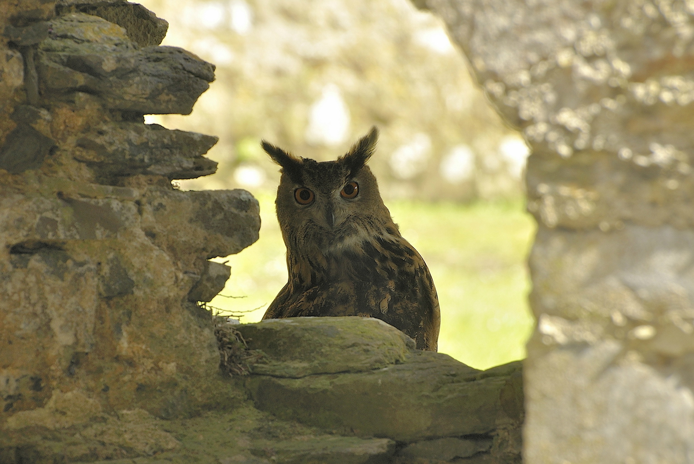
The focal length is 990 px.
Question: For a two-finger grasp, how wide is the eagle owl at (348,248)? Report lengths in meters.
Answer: Roughly 0.28 m

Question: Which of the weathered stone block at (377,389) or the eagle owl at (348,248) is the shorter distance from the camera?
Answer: The weathered stone block

